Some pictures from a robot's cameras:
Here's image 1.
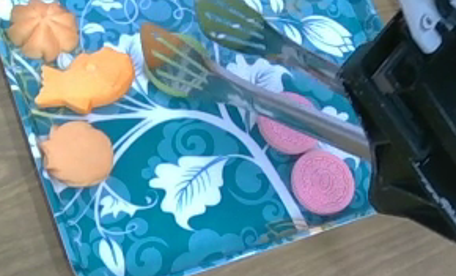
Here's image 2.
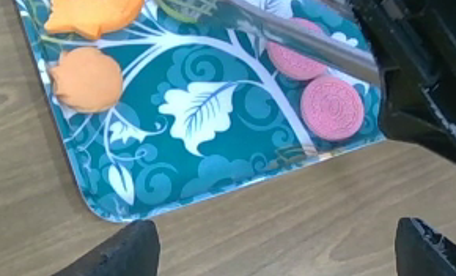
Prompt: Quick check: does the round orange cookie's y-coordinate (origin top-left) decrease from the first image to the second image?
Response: Yes.

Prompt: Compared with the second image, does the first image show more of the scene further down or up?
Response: Up.

